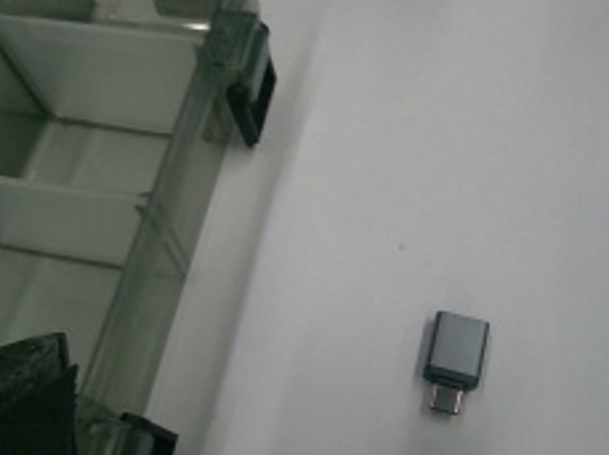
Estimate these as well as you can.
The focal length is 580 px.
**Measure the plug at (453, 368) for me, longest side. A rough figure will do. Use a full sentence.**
The length of the plug at (453, 368) is about 1 in.

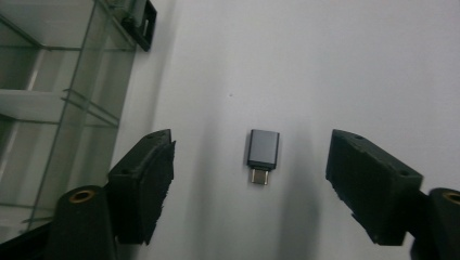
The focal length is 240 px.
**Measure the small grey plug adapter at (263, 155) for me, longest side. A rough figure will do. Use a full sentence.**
The length of the small grey plug adapter at (263, 155) is about 1 in.

